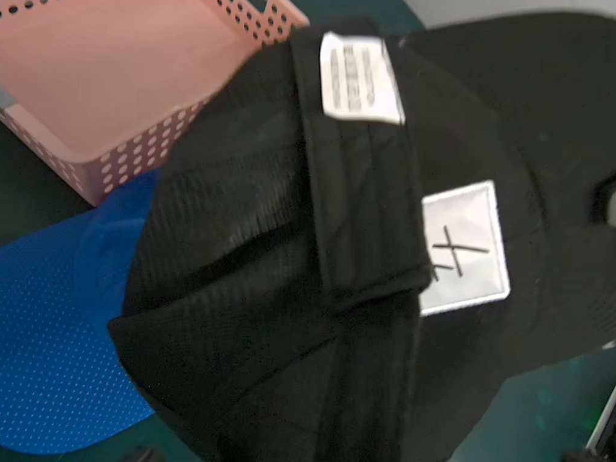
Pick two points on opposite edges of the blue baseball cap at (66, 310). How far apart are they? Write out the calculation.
Physical span ≈ 16.1 cm
Opposite edges: (28, 236), (127, 427)
Apparent span = √((127 - 28)² + (427 - 236)²) = 215 px
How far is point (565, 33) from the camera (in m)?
0.15
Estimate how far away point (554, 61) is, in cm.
15.3
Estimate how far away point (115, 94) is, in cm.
41.0
